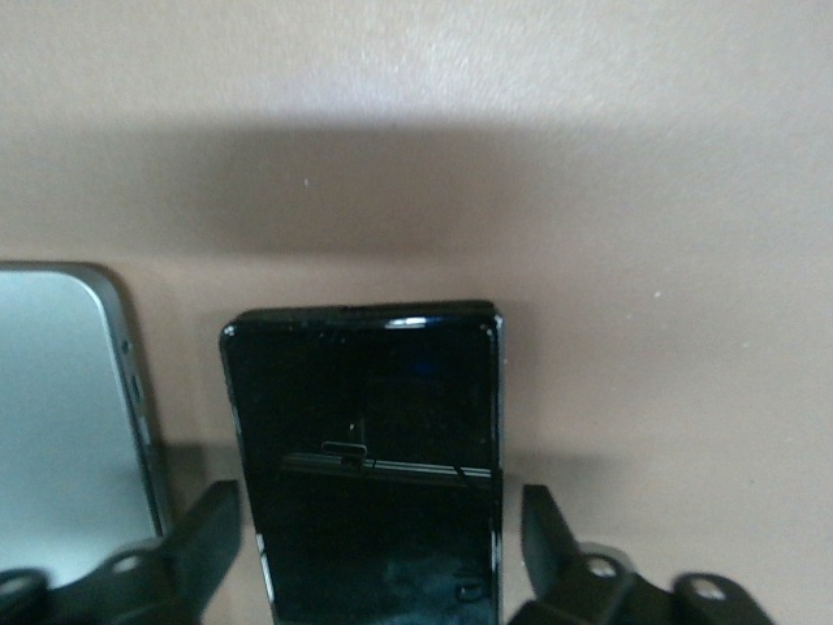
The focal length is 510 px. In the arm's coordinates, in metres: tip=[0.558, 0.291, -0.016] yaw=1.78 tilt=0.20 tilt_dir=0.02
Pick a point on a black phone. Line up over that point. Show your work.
Black phone: pixel (366, 443)
Spot straight below the gripper: (386, 497)
Error right in the picture ≈ -0.002 m
Error up in the picture ≈ 0.035 m
Picture right, in the arm's axes = (cos(yaw), sin(yaw)) = (cos(1.78), sin(1.78)) = (-0.208, 0.978)
Picture up, in the arm's axes = (-sin(yaw), cos(yaw)) = (-0.978, -0.208)
Move = error right × picture right + error up × picture up = -0.002 × (-0.208, 0.978) + 0.035 × (-0.978, -0.208) = (-0.034, -0.009) m
New position = tip + move = (0.558, 0.291) + (-0.034, -0.009) = (0.524, 0.282) m
Length of the move = √((-0.034)² + (-0.009)²) = 0.035 m
Already lined up (within 0.02 m)? 0.035 ≥ 0.02, so no
